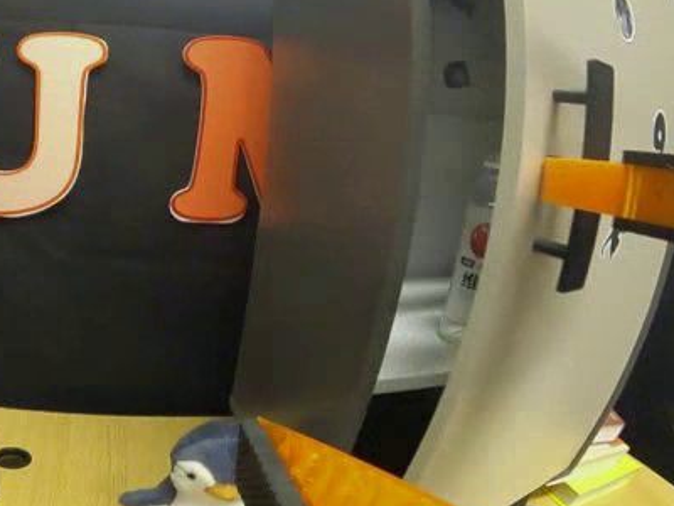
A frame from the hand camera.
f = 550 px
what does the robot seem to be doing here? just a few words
opening or closing a cabinet door

Give me the range from the camera to pixel (157, 166).
approximately 0.723 meters

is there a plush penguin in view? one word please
yes

For this image, determine the depth of the bottle near (470, 247).
approximately 0.509 meters

Does pixel (135, 17) fall at a range of less than 0.4 meters from the camera?
no

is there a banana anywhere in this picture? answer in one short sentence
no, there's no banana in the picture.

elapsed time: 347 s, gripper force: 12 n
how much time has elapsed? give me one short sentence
the elapsed time is 347 s.

